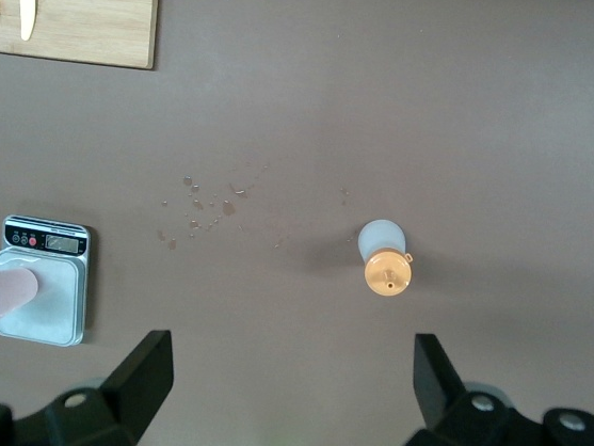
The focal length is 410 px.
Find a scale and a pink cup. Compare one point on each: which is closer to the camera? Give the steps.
Scale: at (49, 248), depth ≈ 65.9 cm
Pink cup: at (6, 290), depth ≈ 58.3 cm
Depths: 58.3 < 65.9
Closer to the camera: pink cup
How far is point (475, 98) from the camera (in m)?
0.596
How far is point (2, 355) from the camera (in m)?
0.714
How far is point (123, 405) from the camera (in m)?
0.114
